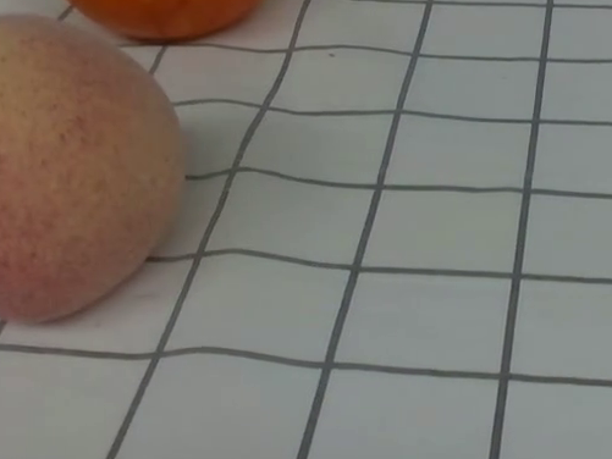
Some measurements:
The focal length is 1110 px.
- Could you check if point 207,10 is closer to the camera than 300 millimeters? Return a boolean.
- false
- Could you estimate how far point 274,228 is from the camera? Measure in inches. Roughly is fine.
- About 14 inches from the camera.
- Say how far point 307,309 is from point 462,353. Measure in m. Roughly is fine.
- Approximately 0.05 meters.
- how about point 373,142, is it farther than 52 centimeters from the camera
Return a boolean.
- false
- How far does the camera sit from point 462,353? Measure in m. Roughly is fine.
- Roughly 0.29 meters.
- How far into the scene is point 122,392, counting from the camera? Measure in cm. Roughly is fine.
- Looks like 30 centimeters.
